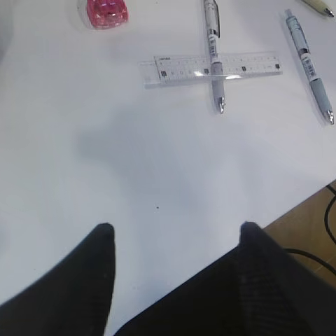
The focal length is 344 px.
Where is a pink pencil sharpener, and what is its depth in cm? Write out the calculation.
Location: (106, 12)
Endpoints: (87, 14), (127, 14)
Apparent size = 127 - 87 = 40 px
Physical size: about 4.0 cm
Distance from the camera = focal length * physical size / apparent size = 344 * 4.0 / 40 = 34.4 cm
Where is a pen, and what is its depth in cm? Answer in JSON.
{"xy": [212, 48], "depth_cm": 37.3}
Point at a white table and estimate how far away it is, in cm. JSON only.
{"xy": [87, 175], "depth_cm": 30.9}
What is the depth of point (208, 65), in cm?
36.2
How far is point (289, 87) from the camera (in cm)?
40.0
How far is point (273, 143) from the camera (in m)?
0.375
